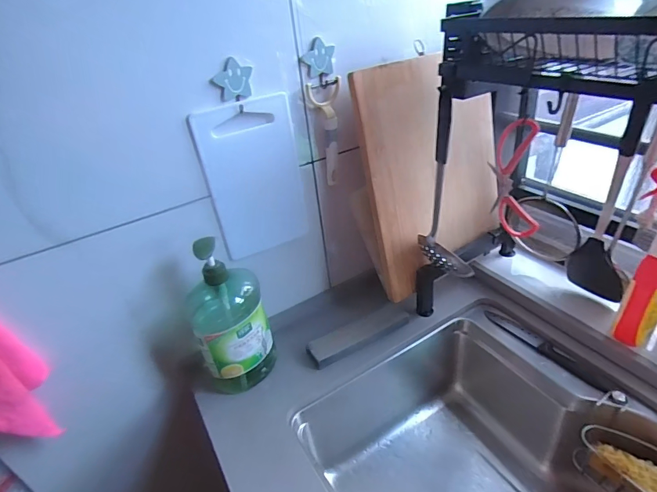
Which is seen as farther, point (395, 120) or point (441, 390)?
point (441, 390)

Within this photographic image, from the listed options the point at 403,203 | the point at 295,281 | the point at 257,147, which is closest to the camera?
the point at 257,147

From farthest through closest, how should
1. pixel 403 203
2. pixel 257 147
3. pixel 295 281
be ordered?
pixel 295 281, pixel 403 203, pixel 257 147

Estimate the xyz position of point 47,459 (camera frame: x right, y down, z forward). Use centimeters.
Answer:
(-51.7, 39.3, 74.6)

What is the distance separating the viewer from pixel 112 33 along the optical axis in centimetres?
61.0

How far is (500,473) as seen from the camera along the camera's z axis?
2.450 ft

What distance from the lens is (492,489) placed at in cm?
73.0

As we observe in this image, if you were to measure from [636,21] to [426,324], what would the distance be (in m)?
0.561

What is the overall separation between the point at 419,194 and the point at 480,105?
0.693 feet

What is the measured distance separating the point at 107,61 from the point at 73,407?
0.619 meters

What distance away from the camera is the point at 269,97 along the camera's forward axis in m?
0.594

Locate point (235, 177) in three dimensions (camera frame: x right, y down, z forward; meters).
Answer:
(-0.147, -0.109, 0.643)

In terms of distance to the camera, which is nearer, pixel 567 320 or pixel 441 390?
pixel 567 320

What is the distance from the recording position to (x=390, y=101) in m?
0.664

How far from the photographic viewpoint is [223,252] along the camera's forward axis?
674 millimetres

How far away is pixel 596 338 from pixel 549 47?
1.548 feet

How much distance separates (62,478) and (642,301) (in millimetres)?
1047

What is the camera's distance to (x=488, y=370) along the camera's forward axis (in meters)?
0.853

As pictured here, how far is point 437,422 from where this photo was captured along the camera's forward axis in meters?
0.827

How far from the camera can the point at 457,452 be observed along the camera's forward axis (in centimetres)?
78.5

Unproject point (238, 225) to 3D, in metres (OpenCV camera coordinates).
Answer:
(-0.151, -0.034, 0.681)

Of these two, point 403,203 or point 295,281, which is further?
point 295,281

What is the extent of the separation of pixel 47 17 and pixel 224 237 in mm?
367
